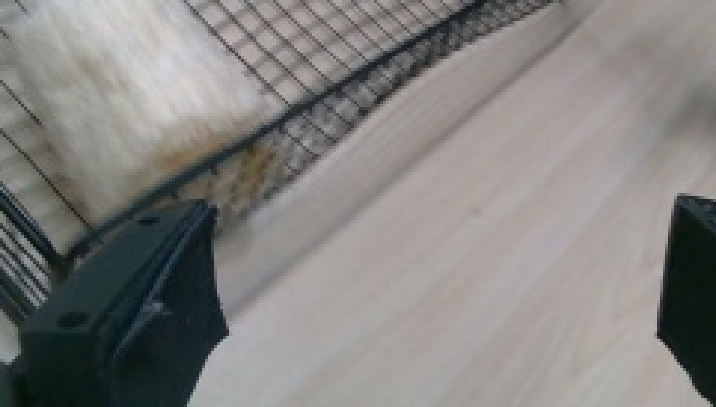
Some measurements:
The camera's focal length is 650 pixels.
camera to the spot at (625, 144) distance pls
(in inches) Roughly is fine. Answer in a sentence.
The spot at (625, 144) appears at a camera distance of 14 in.
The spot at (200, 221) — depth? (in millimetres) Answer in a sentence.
The spot at (200, 221) sits 91 mm from the camera.
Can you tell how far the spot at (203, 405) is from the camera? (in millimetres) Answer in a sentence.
The range from the camera to the spot at (203, 405) is 212 mm.
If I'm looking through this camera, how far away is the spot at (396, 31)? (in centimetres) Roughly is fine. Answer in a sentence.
Relative to the camera, the spot at (396, 31) sits at a depth of 34 cm.
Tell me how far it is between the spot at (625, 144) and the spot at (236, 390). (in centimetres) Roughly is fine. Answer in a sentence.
Measured in 3D, the distance from the spot at (625, 144) to the spot at (236, 390) is 26 cm.
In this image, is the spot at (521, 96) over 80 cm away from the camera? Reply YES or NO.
NO
